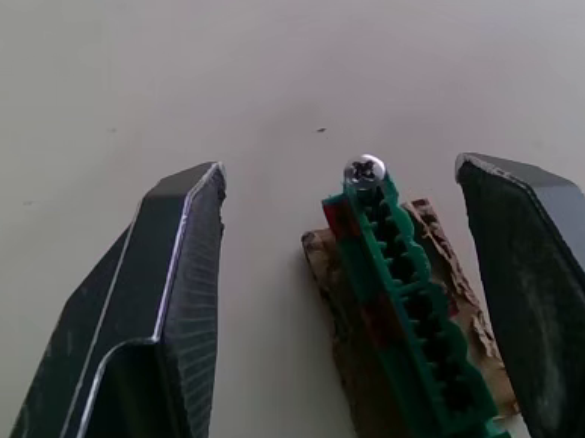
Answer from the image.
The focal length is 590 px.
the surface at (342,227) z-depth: 11.5 cm.
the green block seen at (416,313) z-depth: 10.2 cm.
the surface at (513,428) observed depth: 11.1 cm.
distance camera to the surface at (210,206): 10.1 cm.
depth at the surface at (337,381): 11.5 cm.
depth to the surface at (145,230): 7.5 cm.
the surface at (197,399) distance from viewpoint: 7.4 cm.
